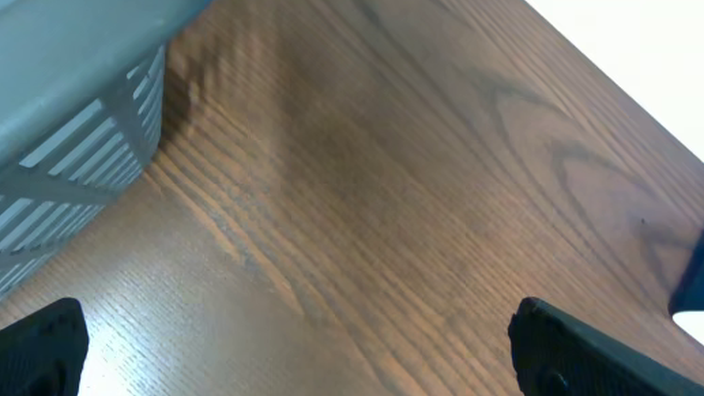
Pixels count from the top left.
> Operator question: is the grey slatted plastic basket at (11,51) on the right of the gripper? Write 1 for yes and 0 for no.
0
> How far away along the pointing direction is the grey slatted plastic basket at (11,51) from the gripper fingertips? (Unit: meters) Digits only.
0.011
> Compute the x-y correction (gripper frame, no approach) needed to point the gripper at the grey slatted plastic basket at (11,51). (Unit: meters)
left by 0.051, up by 0.056
